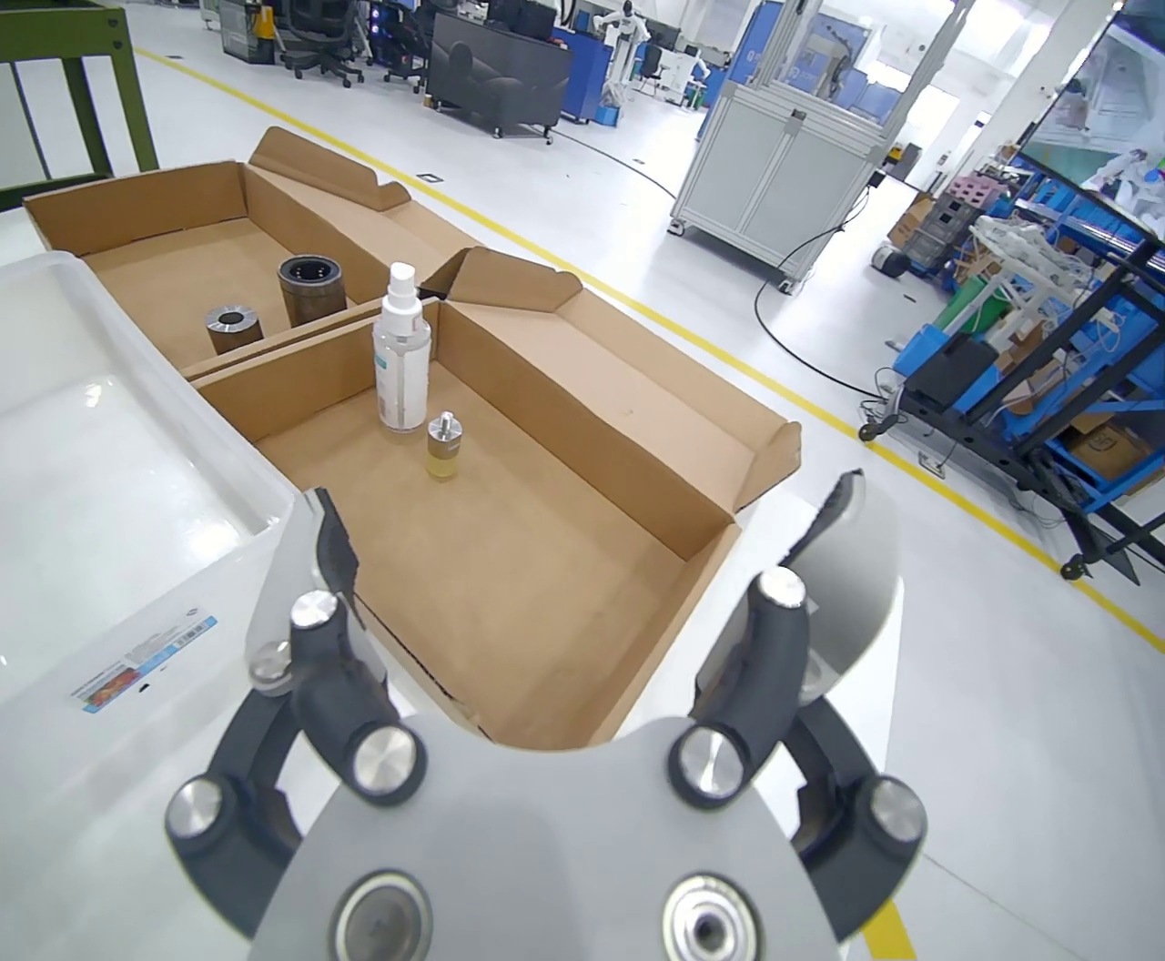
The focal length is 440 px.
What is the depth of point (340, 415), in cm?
37.1
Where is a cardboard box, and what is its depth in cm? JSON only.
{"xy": [540, 581], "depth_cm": 32.5}
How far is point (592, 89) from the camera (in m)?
4.03
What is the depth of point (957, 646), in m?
1.23
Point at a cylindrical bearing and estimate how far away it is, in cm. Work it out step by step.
Position in the image: (309, 278)
Opposite edges: (283, 294), (342, 279)
Apparent span = sqrt((342 - 283)^2 + (294 - 279)^2) = 61 px
True span: about 5.0 cm
Distance from the camera = focal length * true span / apparent span = 440 * 5.0 / 61 = 36.1 cm
